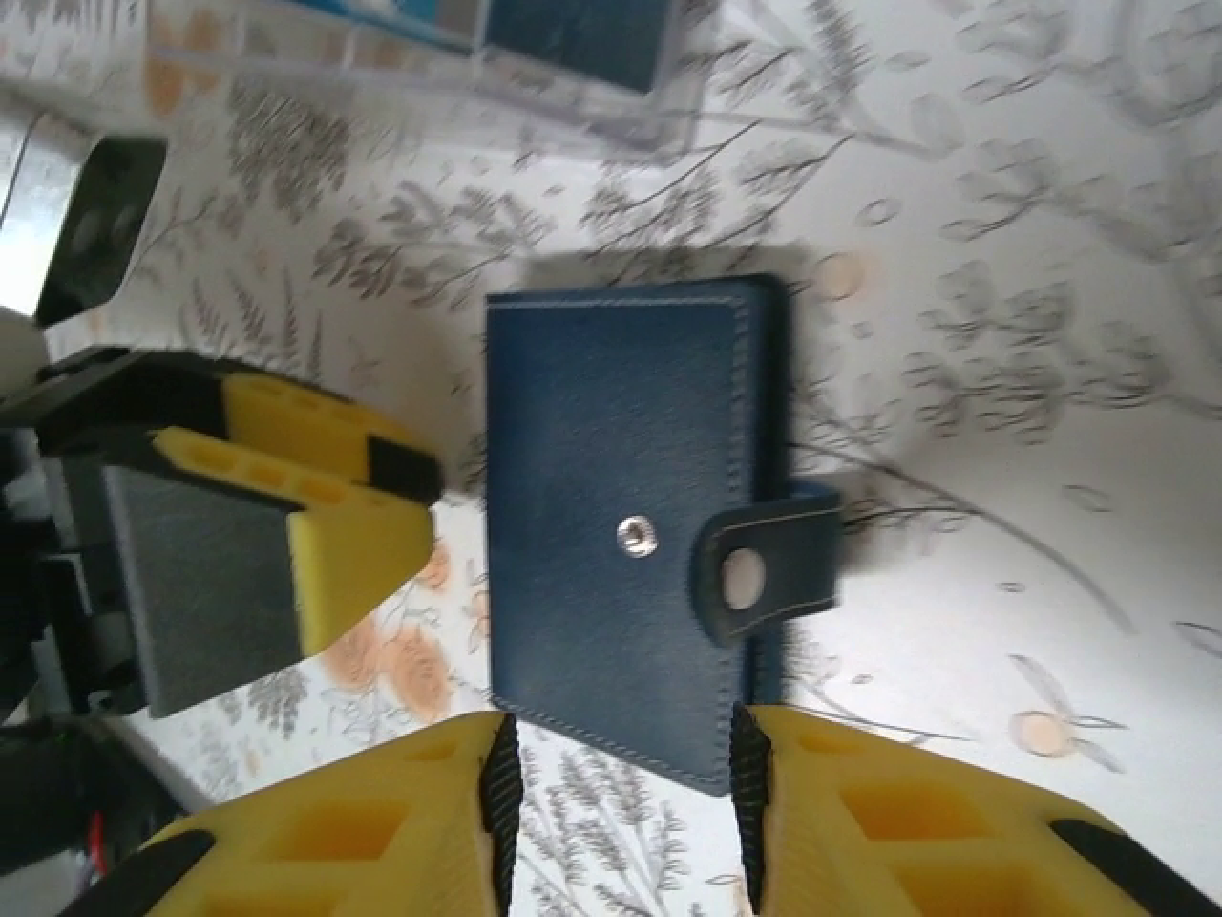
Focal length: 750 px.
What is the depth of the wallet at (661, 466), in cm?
15.9
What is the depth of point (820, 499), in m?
0.14
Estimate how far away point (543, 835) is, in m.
0.21
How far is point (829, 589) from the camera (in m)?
0.14
